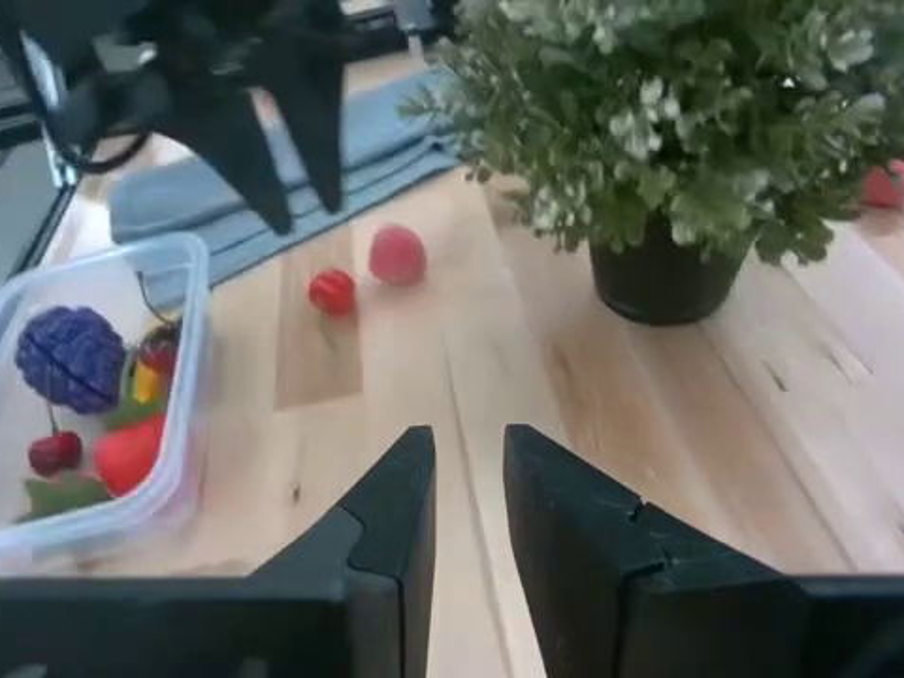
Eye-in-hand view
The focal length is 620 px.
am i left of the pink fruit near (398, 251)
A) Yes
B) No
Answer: B
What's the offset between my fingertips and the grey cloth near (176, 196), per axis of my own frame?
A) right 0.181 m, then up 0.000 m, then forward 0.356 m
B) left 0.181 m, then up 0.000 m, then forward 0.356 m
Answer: B
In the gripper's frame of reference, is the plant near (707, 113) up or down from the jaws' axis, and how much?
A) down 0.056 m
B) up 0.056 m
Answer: B
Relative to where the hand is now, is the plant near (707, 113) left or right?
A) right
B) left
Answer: A
